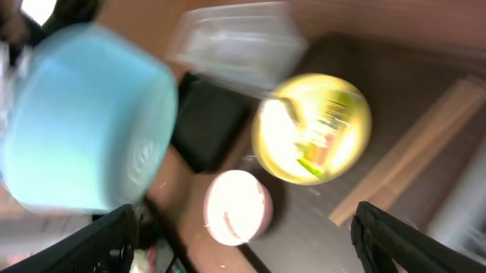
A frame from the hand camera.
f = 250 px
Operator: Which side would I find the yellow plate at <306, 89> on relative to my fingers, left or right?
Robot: right
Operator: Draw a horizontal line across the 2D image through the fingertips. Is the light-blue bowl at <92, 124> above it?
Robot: yes
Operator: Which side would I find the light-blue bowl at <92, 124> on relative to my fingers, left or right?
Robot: left
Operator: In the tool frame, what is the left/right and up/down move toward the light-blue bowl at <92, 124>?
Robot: 6.6cm to the left; 3.0cm up
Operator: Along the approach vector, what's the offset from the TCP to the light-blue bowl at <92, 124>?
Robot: 2.9cm
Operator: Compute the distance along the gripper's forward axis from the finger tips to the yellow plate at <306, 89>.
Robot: 36.0cm
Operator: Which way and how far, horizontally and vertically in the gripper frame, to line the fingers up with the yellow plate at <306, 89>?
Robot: 11.4cm to the right; 3.7cm down
